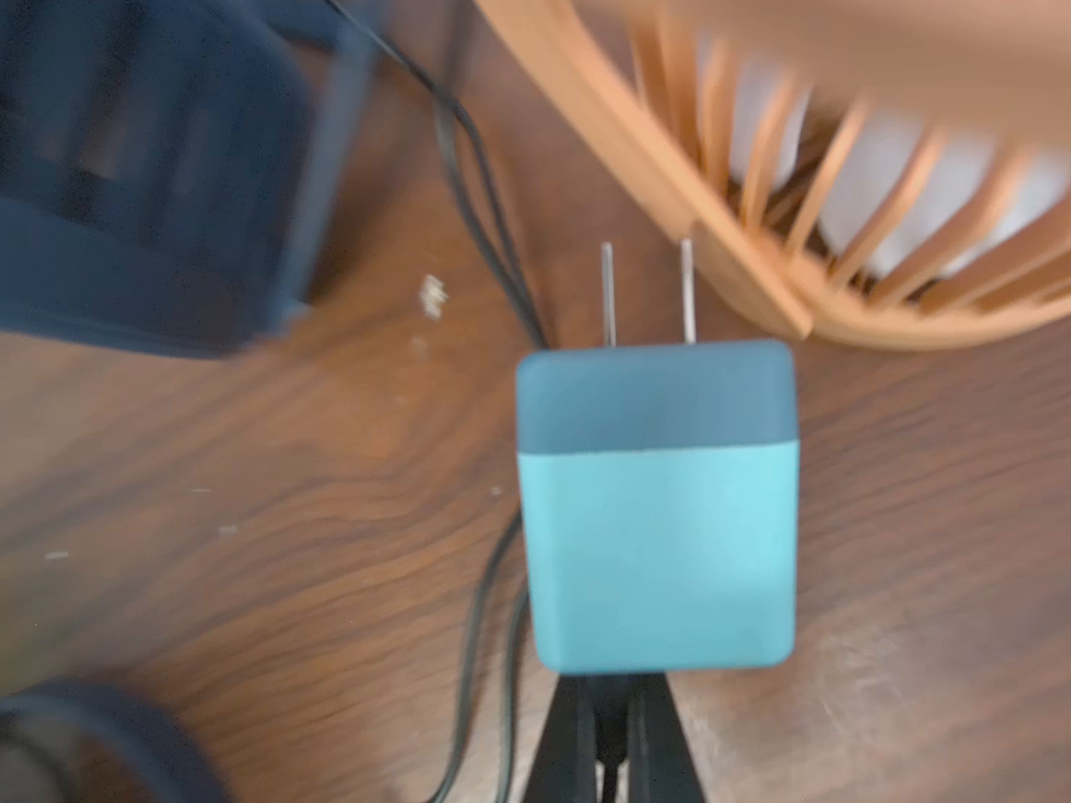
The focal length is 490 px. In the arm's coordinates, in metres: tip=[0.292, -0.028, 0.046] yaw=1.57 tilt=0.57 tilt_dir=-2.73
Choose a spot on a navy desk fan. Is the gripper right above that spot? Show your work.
Navy desk fan: pixel (110, 156)
Where the gripper would land: (633, 625)
Gap right in the picture ≈ -0.082 m
Gap up in the picture ≈ 0.092 m
Picture right, in the arm's axes = (cos(yaw), sin(yaw)) = (cos(1.57), sin(1.57)) = (0.001, 1.000)
Picture up, in the arm's axes = (-sin(yaw), cos(yaw)) = (-1.000, 0.001)
Move = gap right × picture right + gap up × picture up = -0.082 × (0.001, 1.000) + 0.092 × (-1.000, 0.001) = (-0.092, -0.082) m
Target = tip + move = (0.292, -0.028) + (-0.092, -0.082) = (0.200, -0.110) m
Distance to move = √((-0.092)² + (-0.082)²) = 0.123 m
Lined up (within 0.02 m)? 0.123 ≥ 0.02, so no
